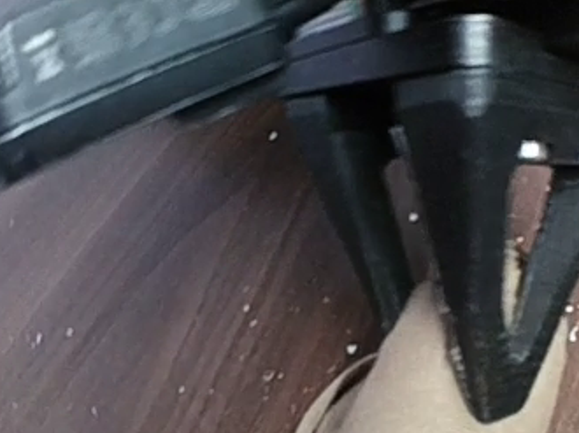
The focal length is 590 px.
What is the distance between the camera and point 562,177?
0.12m

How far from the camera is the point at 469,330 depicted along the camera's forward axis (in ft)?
0.37

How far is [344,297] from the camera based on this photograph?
0.19 metres

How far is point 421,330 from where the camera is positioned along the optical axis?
0.423 feet

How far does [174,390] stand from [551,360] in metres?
0.12

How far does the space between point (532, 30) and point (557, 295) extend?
6.0 centimetres

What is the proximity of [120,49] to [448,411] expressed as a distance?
9.5cm

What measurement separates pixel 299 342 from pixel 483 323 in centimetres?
8.6

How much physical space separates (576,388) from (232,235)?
0.13 meters

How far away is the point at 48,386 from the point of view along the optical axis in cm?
20.2

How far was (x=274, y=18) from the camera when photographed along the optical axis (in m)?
0.09

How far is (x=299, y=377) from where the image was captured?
179 mm

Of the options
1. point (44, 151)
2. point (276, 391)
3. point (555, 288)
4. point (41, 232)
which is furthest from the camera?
point (41, 232)

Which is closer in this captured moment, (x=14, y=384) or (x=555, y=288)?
(x=555, y=288)

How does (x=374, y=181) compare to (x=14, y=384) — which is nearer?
(x=374, y=181)

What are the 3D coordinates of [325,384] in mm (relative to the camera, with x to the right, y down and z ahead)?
(11, 51, 175)

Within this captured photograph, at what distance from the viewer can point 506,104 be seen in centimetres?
9.3

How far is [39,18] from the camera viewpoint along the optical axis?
7.0 centimetres

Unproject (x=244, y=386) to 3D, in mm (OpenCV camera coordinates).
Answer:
(-15, 54, 182)

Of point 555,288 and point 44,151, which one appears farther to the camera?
point 555,288

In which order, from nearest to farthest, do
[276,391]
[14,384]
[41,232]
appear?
[276,391] → [14,384] → [41,232]

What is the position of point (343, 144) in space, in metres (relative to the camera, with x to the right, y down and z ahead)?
(0.012, -0.016, 0.134)

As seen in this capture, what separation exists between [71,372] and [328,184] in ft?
0.42
